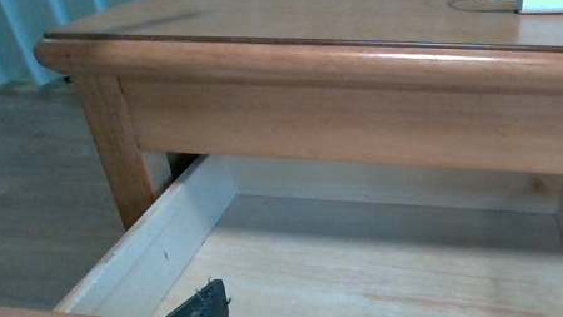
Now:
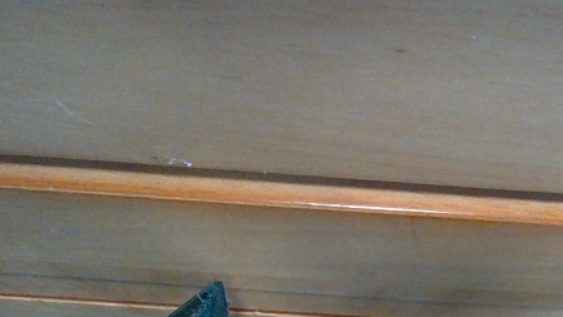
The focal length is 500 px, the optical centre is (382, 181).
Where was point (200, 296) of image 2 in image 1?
on the gripper
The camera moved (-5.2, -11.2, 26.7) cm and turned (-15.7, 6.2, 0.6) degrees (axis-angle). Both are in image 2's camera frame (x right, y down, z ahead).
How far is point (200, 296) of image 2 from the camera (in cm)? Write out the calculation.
In image 1: it moves with the camera, so can't triangulate
Estimated depth ≈ 8.7 cm
